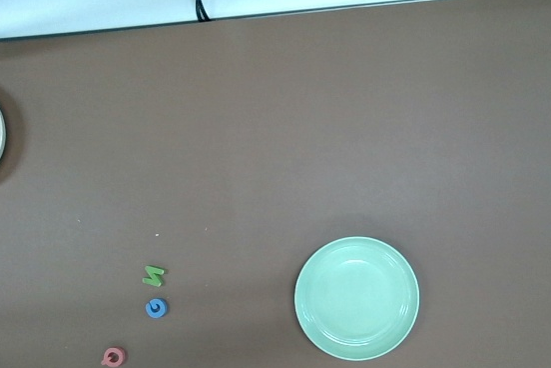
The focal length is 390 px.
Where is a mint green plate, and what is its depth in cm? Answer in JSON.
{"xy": [355, 298], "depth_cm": 63.2}
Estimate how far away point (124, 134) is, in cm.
63.2
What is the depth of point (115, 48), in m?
0.628
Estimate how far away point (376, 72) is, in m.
0.622
